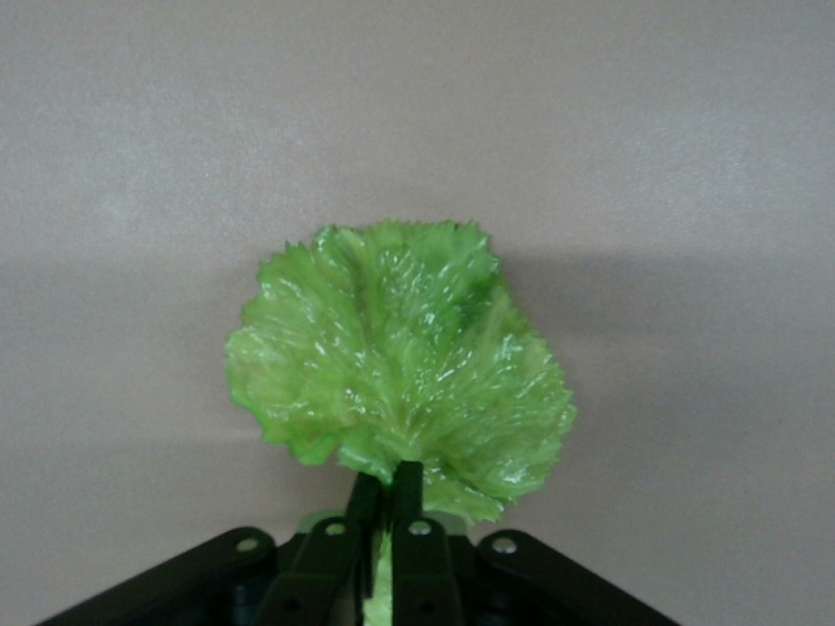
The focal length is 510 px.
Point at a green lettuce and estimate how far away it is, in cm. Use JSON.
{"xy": [384, 348], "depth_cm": 15.6}
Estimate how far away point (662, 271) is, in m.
0.188
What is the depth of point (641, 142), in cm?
18.0
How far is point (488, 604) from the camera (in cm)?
10.9
